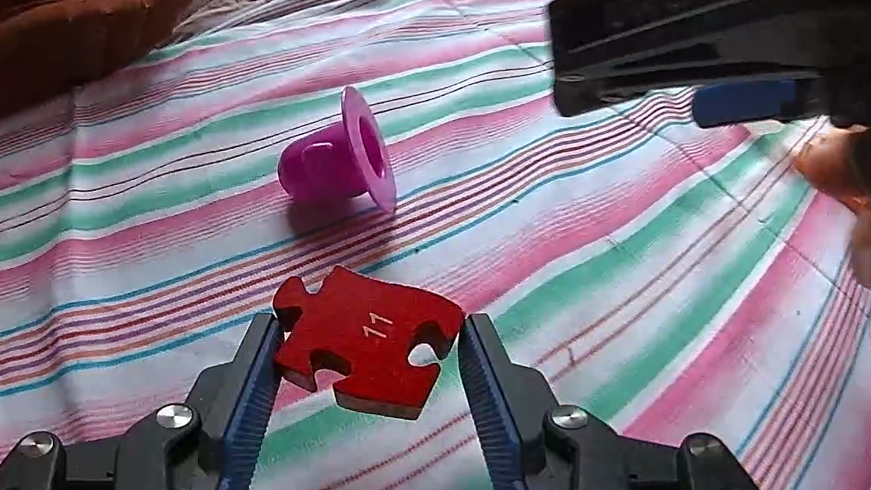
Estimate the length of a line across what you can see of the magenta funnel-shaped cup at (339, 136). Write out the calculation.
Actual size ≈ 4.9 cm
Endpoints: (335, 206), (343, 89)
Size in pixels = √((343 - 335)² + (206 - 89)²) = 117 px
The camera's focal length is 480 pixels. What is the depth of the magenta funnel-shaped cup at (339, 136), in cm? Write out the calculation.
Distance = focal length · actual size / size in pixels = 480 · 4.9 / 117 = 20.1 cm
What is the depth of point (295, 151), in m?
0.200
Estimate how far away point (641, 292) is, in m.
0.170
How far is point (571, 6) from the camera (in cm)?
9.2
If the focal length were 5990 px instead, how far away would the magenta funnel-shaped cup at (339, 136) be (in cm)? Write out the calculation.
Distance = focal length · actual size / size in pixels = 5990 · 4.9 / 117 = 250.9 cm
